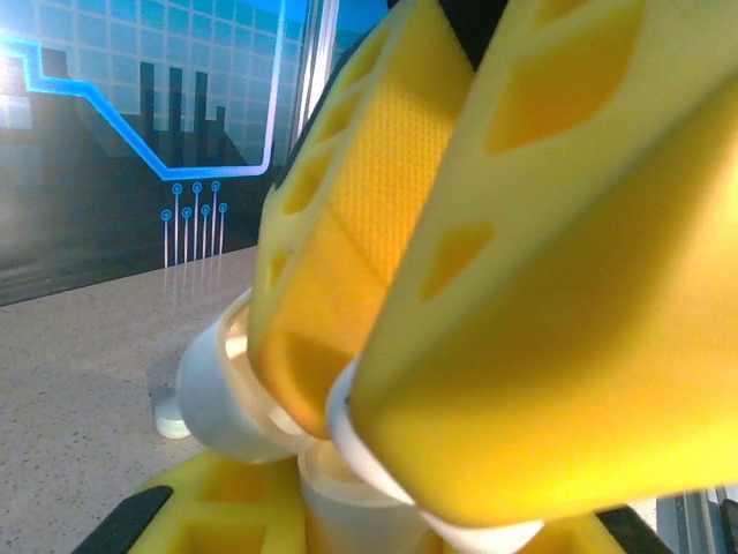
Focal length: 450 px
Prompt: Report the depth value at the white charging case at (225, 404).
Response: About 5.1 cm.

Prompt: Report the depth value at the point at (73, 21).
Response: About 50.0 cm.

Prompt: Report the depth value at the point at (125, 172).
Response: About 60.8 cm.

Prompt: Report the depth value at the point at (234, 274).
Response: About 73.7 cm.

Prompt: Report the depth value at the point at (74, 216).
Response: About 57.0 cm.

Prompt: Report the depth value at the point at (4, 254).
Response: About 51.7 cm.

